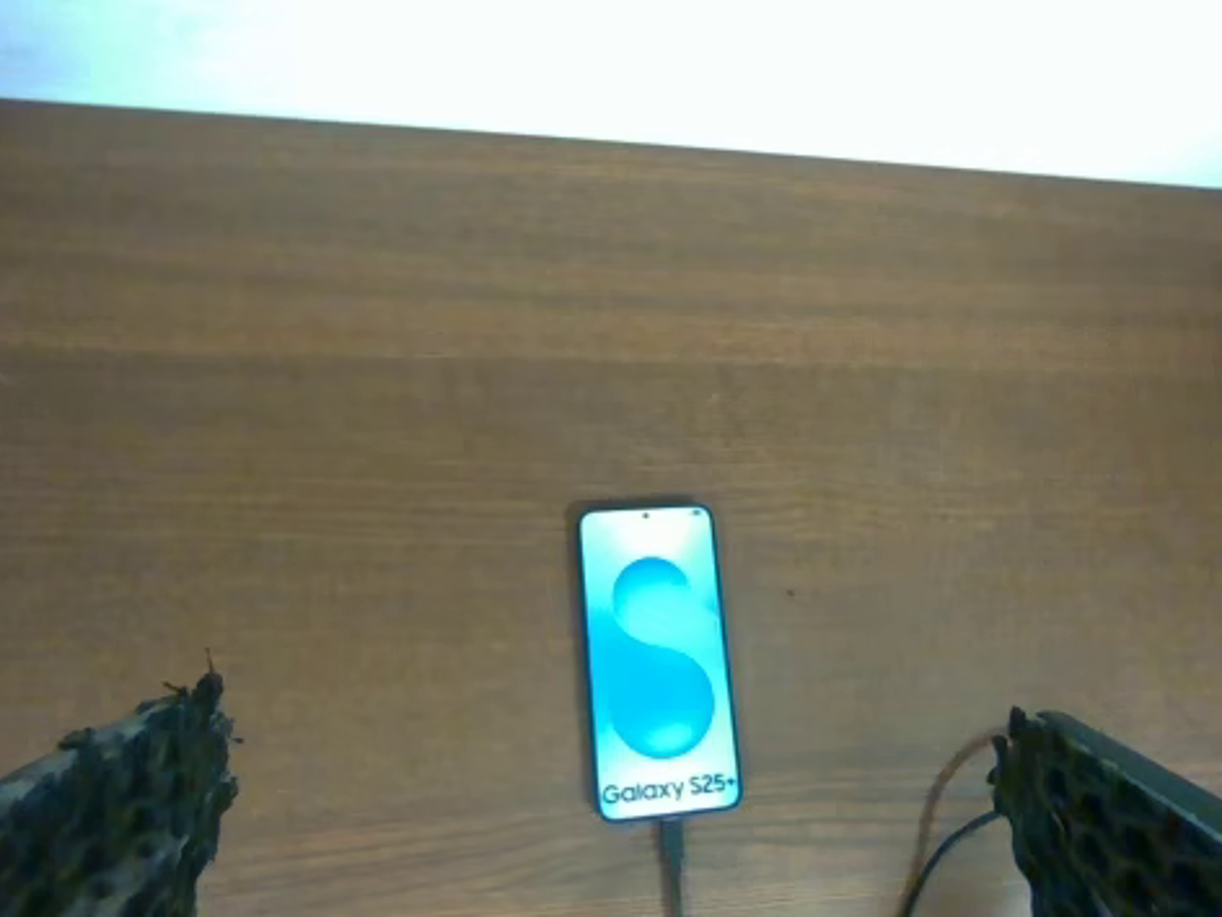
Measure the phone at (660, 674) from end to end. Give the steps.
True size ≈ 15.8 cm
Edges: (648, 507), (671, 815)
Size in the image = √((671 − 648)² + (815 − 507)²) = 309 px
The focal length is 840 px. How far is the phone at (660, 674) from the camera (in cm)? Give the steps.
Distance from the camera = focal length × true size / size in the image = 840 × 15.8 / 309 = 43.0 cm
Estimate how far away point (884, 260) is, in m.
0.549
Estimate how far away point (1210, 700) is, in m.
0.506
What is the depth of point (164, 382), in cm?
44.2
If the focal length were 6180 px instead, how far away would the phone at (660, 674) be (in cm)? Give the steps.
Distance from the camera = focal length × true size / size in the image = 6180 × 15.8 / 309 = 316.0 cm
